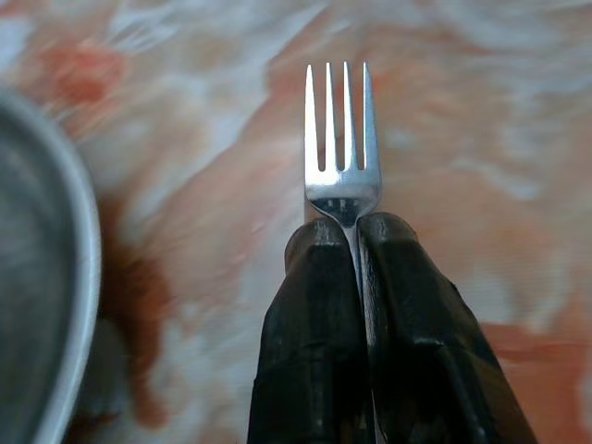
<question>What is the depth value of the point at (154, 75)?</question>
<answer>The camera is 16.6 centimeters from the point at (154, 75).</answer>
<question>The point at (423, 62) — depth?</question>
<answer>Somewhere near 16.2 centimeters.</answer>
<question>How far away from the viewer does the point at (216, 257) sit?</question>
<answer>I'd say 12.3 centimeters.</answer>
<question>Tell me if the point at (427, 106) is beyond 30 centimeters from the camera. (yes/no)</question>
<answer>No.</answer>
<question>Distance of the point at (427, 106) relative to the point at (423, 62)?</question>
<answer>It comes to 2.6 centimeters.</answer>
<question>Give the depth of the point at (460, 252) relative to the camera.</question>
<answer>Estimated at 12.0 centimeters.</answer>
